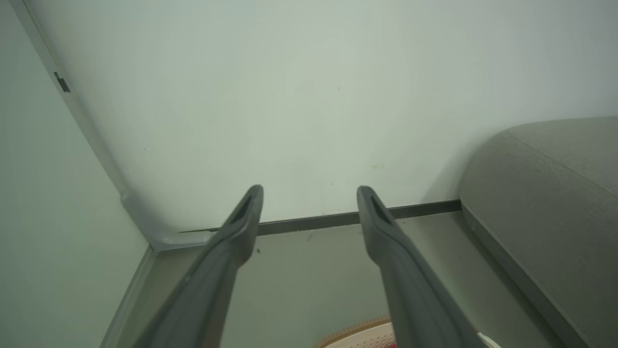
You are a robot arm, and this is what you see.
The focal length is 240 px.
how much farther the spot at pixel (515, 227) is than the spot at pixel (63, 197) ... 4 inches
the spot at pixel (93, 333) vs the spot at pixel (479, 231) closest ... The spot at pixel (93, 333)
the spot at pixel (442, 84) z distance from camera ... 20 inches
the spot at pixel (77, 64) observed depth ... 16 inches
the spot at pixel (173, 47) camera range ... 17 inches
